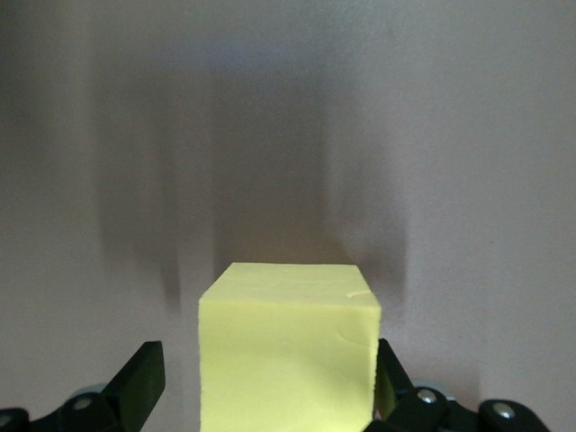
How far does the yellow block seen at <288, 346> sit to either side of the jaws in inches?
Right 0.4 inches.
